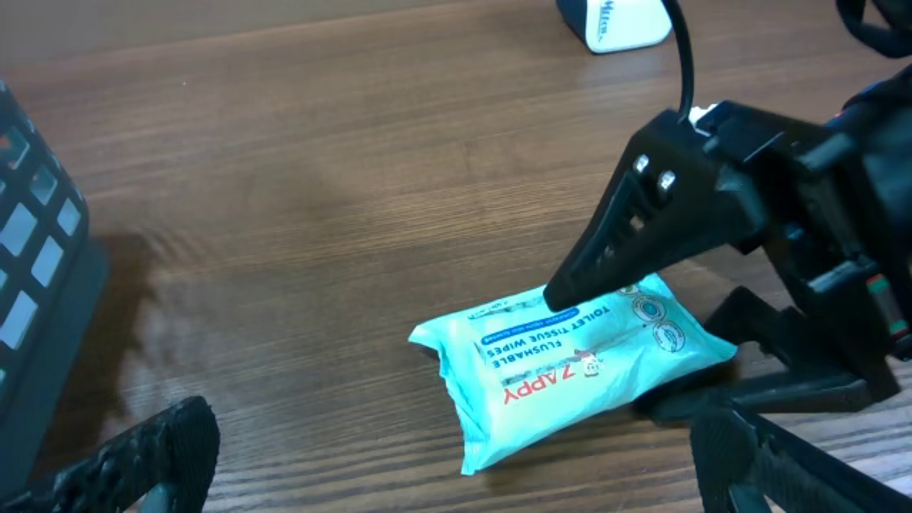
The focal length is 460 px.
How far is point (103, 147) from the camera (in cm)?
40.0
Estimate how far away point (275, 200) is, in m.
0.338
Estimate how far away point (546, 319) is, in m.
0.218
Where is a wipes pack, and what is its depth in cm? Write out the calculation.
Location: (543, 368)
Opposite edges: (452, 396), (673, 297)
Apparent size = √((673 − 452)² + (396 − 297)²) = 242 px
Actual size ≈ 11.5 cm
Distance from the camera = focal length × actual size ÷ apparent size = 460 × 11.5 ÷ 242 = 21.9 cm
